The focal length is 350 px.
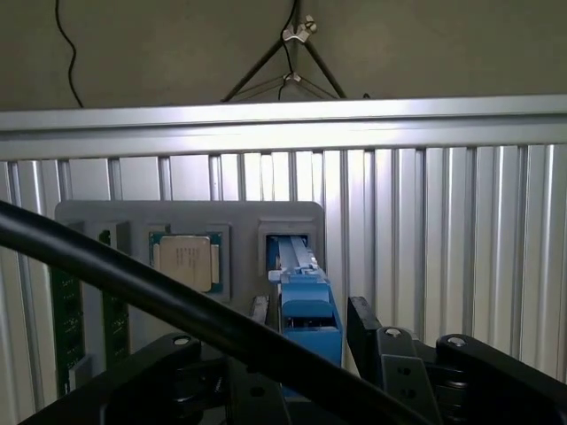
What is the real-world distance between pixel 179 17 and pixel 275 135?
100.4cm

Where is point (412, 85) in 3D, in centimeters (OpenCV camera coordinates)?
(40.3, -40.9, 108.1)

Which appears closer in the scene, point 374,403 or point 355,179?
point 374,403

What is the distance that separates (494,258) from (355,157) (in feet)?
0.461

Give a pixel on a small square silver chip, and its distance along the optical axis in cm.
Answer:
(187,262), 25.4 cm

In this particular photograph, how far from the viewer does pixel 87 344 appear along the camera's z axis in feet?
0.901

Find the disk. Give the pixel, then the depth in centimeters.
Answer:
(310, 310), 11.0 centimeters

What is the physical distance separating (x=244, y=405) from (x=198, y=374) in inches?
1.15

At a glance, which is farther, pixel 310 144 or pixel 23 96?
pixel 23 96

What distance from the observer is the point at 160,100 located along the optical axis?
3.487 ft

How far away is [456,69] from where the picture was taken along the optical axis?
1082 mm

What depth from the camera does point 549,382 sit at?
0.264 ft

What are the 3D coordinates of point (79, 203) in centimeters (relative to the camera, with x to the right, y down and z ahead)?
(-15.6, -1.0, 26.5)

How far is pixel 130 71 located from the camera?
1059mm

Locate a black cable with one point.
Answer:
(134,283)

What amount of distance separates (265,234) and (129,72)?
1.043 meters

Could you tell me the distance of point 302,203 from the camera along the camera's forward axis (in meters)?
0.268

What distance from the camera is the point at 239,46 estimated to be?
105.6cm

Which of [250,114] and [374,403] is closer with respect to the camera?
[374,403]

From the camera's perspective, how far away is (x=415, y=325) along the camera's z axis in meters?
0.284
